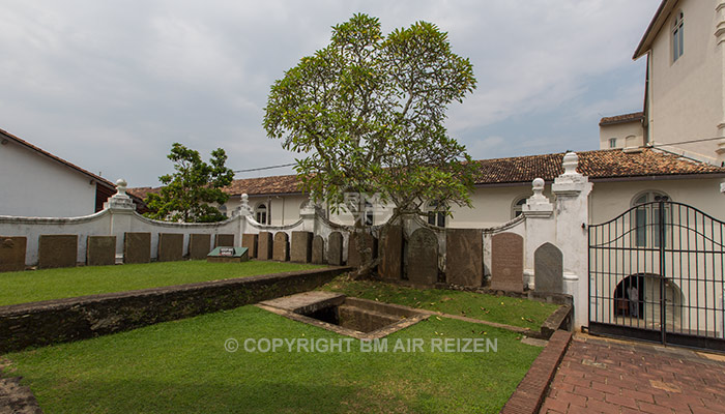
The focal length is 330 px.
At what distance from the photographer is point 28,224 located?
7.88 meters

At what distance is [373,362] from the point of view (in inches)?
141

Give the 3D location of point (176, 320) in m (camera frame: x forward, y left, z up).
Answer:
(4.85, 2.71, -1.65)

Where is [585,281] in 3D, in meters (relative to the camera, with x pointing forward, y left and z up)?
(6.49, -4.36, -1.44)

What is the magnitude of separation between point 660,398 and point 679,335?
3282mm

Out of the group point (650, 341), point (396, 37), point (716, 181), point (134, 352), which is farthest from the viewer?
point (716, 181)

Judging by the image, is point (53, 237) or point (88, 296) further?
point (53, 237)

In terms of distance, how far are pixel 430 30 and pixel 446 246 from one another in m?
4.78

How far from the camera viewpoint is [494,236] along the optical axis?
7.24 m

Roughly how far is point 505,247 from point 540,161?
967 centimetres

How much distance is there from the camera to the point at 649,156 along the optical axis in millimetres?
13391

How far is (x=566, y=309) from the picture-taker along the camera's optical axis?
19.4 ft

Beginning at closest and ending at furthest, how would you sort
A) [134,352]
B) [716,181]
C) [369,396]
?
[369,396] → [134,352] → [716,181]

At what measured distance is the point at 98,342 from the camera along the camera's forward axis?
3891 millimetres

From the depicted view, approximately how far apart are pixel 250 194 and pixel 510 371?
19622 millimetres

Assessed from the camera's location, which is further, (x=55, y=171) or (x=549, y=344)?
(x=55, y=171)

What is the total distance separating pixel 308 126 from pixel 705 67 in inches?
620

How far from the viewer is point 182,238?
10.4 metres

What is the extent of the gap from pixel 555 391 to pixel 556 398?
0.17m

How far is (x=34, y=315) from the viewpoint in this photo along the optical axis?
3.62 metres

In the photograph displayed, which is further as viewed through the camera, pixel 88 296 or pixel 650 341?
pixel 650 341

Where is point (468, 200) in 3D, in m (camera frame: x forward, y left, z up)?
(6.81, -2.17, 0.14)

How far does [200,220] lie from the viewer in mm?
13977
